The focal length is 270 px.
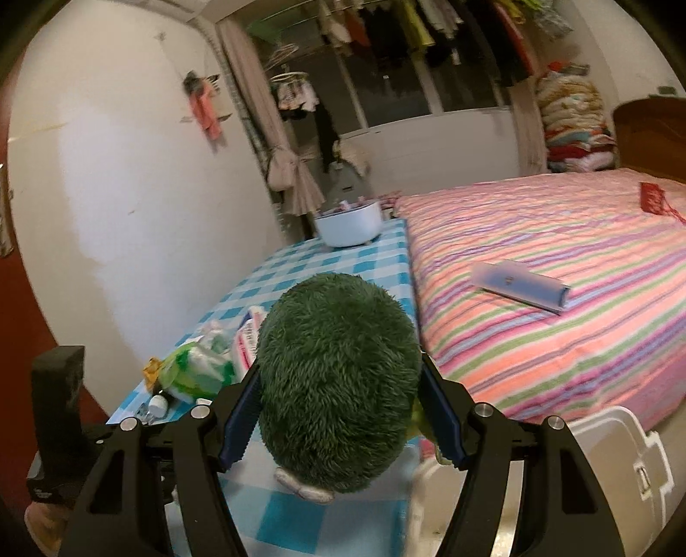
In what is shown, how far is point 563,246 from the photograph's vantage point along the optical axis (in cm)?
39.7

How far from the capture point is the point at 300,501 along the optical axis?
16.6 centimetres

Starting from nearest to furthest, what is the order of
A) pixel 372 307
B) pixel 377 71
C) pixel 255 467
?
pixel 372 307 → pixel 255 467 → pixel 377 71

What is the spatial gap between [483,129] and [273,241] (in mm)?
2368

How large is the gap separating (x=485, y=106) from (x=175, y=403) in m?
3.193

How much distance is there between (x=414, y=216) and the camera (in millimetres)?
1007

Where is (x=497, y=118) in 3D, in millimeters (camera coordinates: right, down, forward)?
(1603, -1703, 2059)

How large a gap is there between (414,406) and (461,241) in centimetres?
58.3

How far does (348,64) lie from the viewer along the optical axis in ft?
6.884

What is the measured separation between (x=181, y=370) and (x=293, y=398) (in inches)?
11.49

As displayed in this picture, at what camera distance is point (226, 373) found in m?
0.299

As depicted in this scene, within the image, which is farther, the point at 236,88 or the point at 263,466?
the point at 236,88

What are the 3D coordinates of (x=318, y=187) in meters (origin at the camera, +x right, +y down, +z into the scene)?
(-0.180, -0.679, 1.888)

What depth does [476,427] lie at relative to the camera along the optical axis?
63 mm

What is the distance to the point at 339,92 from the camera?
223.9 centimetres

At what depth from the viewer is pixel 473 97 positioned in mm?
2050

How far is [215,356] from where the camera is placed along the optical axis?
0.305m

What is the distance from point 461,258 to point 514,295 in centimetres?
21.2

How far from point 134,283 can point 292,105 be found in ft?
5.244

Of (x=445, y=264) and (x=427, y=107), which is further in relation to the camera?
(x=427, y=107)

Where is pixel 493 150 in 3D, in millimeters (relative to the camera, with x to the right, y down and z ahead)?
(1559, -1359, 2215)

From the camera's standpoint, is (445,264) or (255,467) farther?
(445,264)

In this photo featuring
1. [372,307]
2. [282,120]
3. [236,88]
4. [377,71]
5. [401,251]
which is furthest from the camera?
[377,71]
